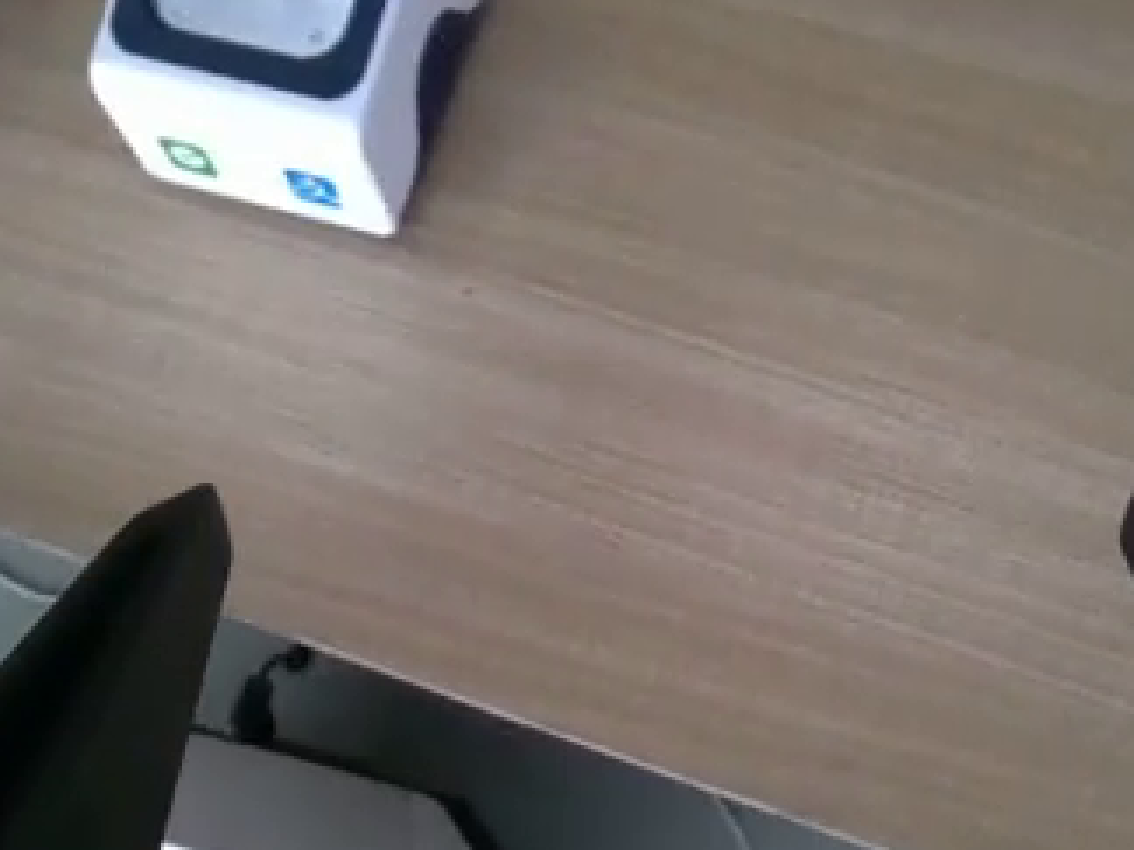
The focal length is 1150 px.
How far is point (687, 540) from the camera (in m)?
0.37
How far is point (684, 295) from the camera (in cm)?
38.2
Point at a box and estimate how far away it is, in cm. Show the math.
Position in the image: (274, 57)
Endpoints: (108, 10), (450, 98)
Size in the image = √((450 - 108)² + (98 - 10)²) = 353 px
Physical size ≈ 10.9 cm
Depth = focal length · physical size / size in the image = 1150 · 10.9 / 353 = 35.5 cm
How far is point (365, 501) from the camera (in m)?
0.38
